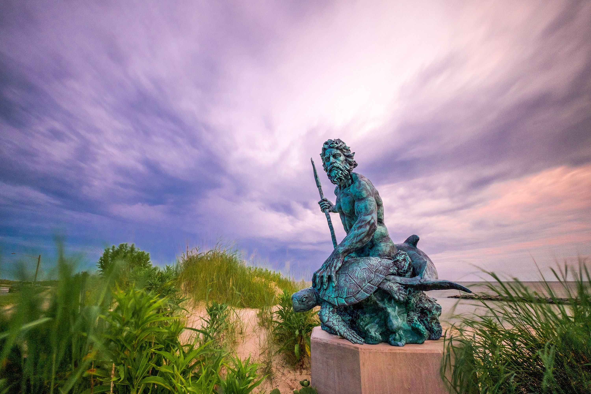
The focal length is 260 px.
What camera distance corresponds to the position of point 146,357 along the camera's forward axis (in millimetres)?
1634

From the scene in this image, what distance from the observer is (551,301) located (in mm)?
1950

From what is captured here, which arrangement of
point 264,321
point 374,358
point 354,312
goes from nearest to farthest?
point 374,358 → point 354,312 → point 264,321

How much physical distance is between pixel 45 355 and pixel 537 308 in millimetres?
3026

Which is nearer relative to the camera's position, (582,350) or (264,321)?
(582,350)

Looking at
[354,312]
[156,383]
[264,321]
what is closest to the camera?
[156,383]

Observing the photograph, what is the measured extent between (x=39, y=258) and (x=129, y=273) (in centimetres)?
273

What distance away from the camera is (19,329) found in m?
1.01

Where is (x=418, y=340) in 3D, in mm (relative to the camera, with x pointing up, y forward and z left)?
(-1430, 2598, -1230)

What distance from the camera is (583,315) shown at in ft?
5.82

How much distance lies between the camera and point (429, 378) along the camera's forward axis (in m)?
2.28

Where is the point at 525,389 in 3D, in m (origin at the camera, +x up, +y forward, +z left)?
(-1.45, 1.96, -1.74)

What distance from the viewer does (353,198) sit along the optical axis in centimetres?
307

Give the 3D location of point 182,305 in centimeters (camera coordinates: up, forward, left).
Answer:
(-215, 513, 223)

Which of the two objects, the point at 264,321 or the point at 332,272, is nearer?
the point at 332,272

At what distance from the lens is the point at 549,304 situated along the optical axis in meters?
1.84

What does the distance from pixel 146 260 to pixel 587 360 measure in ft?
24.7

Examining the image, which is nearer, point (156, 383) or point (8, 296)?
point (8, 296)

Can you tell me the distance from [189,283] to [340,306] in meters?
4.89

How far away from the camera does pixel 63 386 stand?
133 centimetres

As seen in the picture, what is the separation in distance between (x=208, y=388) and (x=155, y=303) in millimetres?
676

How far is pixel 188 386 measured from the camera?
1.63 m

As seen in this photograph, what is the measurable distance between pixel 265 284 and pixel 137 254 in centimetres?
327
